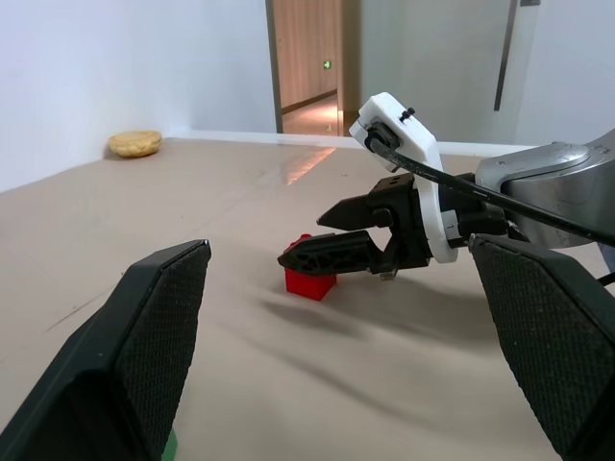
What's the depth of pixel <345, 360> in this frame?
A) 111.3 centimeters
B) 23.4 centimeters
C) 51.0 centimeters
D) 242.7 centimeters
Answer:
B) 23.4 centimeters
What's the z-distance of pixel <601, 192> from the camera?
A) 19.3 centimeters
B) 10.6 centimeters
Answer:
A) 19.3 centimeters
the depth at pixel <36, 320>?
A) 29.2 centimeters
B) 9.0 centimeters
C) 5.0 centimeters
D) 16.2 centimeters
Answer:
A) 29.2 centimeters
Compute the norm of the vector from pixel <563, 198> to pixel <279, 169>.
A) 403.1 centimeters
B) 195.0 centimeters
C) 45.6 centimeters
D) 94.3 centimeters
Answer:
C) 45.6 centimeters
